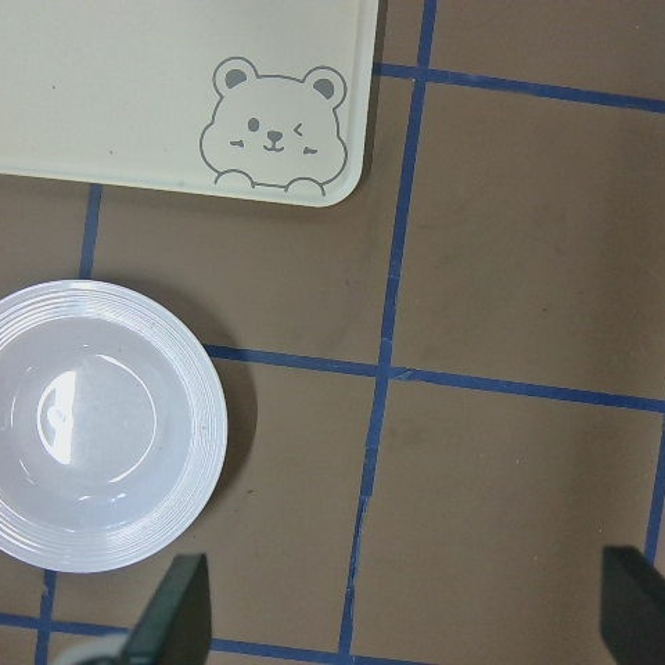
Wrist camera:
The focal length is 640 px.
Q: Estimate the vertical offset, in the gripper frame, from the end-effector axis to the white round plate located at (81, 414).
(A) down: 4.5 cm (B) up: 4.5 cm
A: A
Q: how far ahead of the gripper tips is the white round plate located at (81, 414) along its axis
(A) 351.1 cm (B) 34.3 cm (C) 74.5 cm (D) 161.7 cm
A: B
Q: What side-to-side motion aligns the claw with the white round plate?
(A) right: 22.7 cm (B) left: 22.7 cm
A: B
